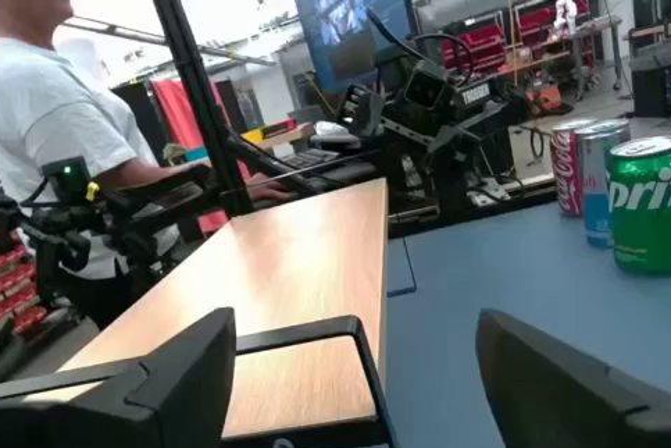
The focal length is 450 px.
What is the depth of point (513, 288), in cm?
44.9
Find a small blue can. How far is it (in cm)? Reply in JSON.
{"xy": [599, 137], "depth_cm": 48.0}
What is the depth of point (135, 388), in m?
0.066
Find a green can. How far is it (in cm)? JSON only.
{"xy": [652, 166], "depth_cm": 39.3}
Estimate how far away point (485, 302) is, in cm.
44.2
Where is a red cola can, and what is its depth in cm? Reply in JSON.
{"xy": [566, 159], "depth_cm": 55.7}
